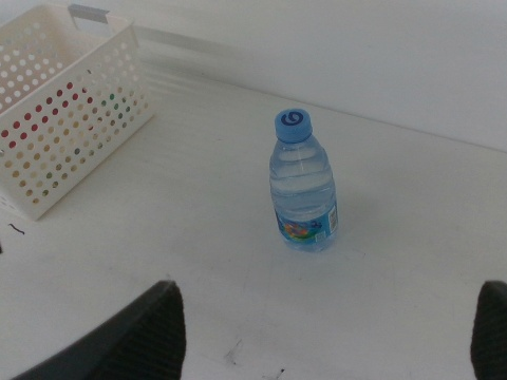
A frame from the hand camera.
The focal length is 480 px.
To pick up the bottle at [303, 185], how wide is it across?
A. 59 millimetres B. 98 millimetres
A.
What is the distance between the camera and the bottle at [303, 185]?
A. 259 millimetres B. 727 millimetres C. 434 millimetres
C.
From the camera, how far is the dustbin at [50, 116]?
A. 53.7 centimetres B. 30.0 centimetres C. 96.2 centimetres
A.
